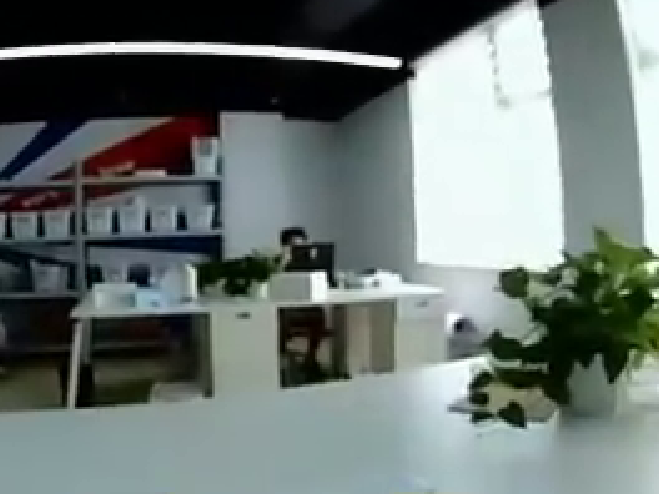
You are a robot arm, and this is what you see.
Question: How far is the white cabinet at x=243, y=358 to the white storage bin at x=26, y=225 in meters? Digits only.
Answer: 2.39

